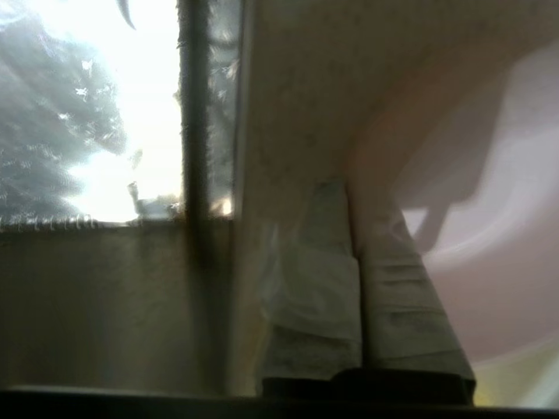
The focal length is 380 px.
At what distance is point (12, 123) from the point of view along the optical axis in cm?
30.5

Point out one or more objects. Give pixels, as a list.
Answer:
- smooth pale pink bowl (525, 233)

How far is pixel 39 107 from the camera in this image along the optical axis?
306 mm

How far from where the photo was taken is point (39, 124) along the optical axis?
312mm

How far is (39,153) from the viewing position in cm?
32.5

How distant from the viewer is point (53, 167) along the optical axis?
13.15 inches

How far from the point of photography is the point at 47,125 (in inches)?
12.40

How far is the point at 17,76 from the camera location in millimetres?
290

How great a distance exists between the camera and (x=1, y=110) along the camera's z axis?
0.979 feet
